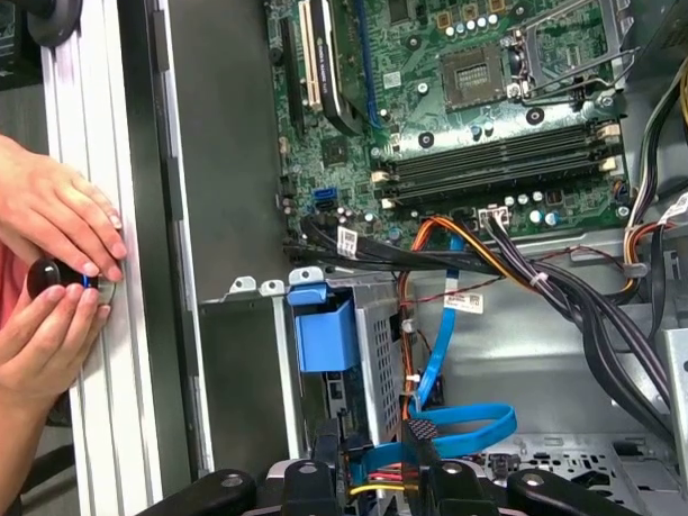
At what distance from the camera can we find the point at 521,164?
0.985ft

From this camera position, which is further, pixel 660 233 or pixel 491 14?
pixel 491 14

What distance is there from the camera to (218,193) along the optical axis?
0.854 feet

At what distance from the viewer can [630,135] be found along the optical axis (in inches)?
11.49

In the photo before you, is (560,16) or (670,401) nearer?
(670,401)

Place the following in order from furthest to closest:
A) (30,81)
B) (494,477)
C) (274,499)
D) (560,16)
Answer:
(30,81)
(560,16)
(494,477)
(274,499)

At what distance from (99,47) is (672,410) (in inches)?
22.34

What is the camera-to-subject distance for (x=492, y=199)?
30.7cm

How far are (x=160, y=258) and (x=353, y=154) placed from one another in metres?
0.18

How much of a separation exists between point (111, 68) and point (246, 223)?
304 mm

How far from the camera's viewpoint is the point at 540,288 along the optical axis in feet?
0.81

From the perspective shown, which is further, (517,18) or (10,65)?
(10,65)

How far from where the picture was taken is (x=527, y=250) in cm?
31.1

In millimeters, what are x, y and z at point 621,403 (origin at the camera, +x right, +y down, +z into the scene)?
(121, 63, 192)

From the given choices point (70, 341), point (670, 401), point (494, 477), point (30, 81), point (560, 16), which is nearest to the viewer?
point (670, 401)

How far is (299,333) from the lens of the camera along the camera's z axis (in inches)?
8.06

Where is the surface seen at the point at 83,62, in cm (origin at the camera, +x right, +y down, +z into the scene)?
(-28.2, -21.2, 48.2)

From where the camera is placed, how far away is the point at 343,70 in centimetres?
28.7

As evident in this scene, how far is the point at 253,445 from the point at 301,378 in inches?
3.72

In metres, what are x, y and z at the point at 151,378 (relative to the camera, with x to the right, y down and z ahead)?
(-0.094, 0.059, 0.215)

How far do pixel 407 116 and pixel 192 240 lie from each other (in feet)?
0.64

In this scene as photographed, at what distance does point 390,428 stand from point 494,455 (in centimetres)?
10.8

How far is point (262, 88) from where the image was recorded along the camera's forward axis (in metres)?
0.36
